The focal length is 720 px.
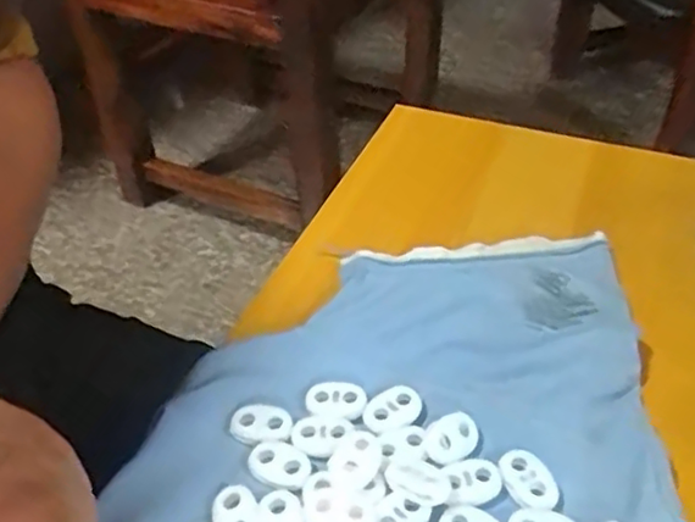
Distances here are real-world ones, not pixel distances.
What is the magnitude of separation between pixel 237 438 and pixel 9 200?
11.8cm

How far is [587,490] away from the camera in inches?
9.24

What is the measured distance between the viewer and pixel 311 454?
0.25 m

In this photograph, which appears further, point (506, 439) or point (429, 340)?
point (429, 340)

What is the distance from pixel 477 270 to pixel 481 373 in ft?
0.19

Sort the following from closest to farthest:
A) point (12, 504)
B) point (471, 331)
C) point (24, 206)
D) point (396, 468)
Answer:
1. point (12, 504)
2. point (396, 468)
3. point (24, 206)
4. point (471, 331)

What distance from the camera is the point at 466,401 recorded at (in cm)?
26.4

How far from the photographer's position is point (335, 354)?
278 millimetres

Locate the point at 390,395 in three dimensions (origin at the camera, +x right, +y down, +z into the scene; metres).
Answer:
(0.016, 0.049, 0.261)

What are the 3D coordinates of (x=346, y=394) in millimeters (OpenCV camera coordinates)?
(0, 49, 263)

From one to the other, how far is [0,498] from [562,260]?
0.809 feet

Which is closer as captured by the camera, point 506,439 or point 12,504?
point 12,504

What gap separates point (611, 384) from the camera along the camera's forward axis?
0.26 metres

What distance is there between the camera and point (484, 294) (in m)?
0.30

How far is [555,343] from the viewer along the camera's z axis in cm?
28.0

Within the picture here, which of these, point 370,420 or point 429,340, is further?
point 429,340

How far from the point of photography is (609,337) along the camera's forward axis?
0.913 feet

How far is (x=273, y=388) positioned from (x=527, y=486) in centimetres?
9.6

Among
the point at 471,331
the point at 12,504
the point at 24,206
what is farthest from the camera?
the point at 471,331

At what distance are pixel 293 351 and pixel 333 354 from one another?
1.6 centimetres

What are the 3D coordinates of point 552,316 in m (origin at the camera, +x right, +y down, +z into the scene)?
(0.084, 0.023, 0.295)

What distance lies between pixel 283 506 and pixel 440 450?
55 mm

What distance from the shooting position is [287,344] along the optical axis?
28.3 cm
